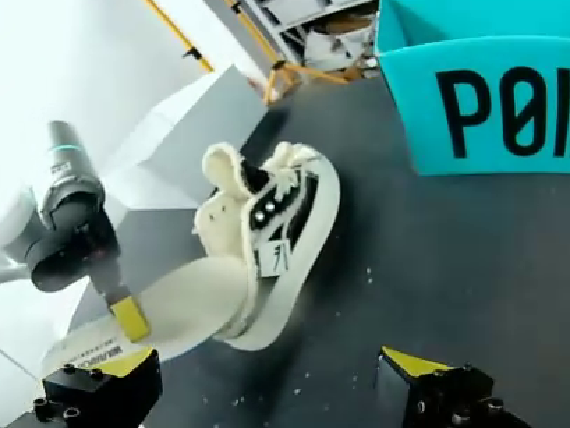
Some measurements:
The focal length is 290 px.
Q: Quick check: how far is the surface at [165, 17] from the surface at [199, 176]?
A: About 132 centimetres, straight-line.
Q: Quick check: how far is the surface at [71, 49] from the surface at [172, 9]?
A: About 94 centimetres, straight-line.
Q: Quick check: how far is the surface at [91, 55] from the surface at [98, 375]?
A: About 199 centimetres, straight-line.
